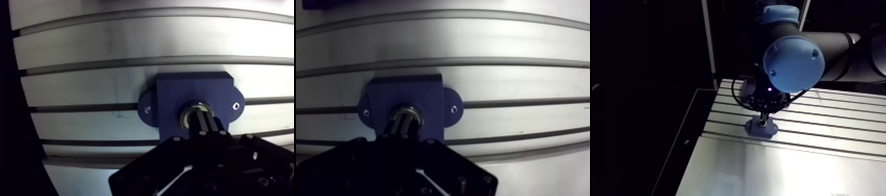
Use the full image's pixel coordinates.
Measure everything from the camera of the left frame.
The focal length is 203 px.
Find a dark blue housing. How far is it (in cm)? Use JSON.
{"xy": [174, 90], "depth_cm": 19.1}
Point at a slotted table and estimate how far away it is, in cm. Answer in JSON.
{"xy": [93, 46], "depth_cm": 19.3}
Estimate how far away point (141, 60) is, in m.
0.207
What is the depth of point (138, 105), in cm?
21.2
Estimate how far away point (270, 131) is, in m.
0.245
